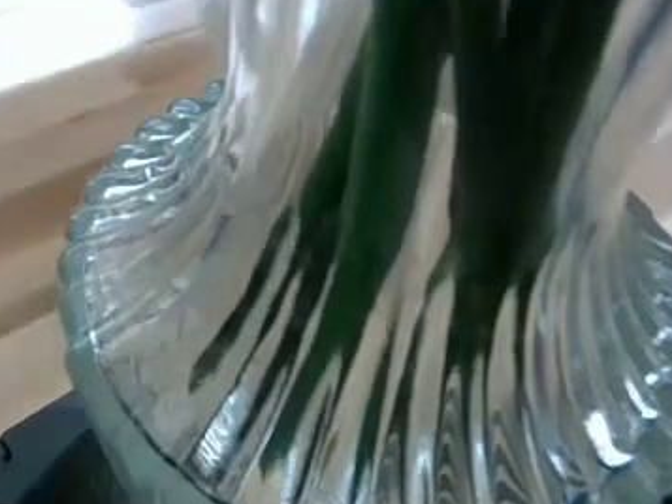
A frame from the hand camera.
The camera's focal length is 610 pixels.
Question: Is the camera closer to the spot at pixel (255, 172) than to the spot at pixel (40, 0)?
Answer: yes

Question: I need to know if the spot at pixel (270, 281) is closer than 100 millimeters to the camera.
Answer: yes

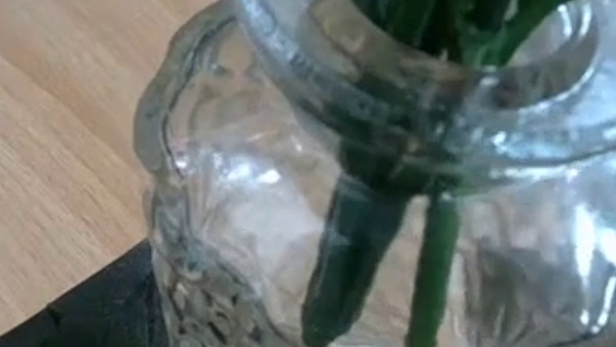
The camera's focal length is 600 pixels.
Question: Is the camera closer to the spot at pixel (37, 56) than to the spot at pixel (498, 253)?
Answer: no

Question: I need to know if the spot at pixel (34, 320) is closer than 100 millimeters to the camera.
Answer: yes

